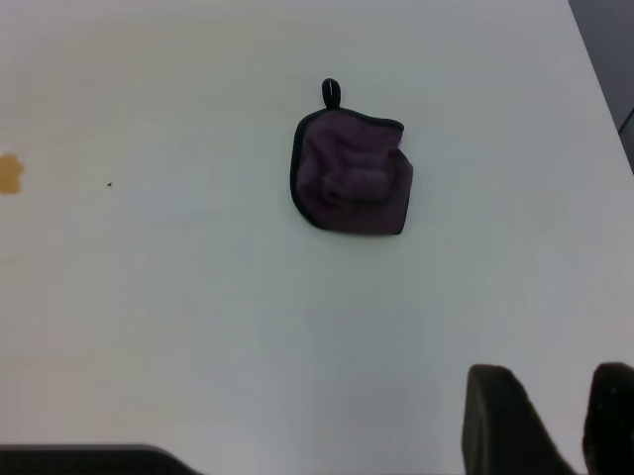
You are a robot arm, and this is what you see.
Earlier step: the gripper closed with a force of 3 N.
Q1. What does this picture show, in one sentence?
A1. It shows a crumpled dark purple cloth on a pale tabletop, with dark gripper parts at the bottom edge.

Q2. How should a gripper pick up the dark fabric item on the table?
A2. Pinch a raised fold of the fabric or its small loop and lift gently.

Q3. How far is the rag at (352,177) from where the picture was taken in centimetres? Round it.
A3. about 56 centimeters

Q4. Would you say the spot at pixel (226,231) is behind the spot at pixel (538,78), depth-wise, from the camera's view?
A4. no

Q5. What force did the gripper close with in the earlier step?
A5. 3 N

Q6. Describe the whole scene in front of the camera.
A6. A crumpled dark purple cloth with black edging and a small loop lies on a pale, smooth tabletop. There is a yellowish-brown patch at the left edge and a tiny dark speck near it. Dark gripper parts show along the bottom of the view.

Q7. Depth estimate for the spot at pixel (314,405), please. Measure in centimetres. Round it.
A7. about 47 centimeters

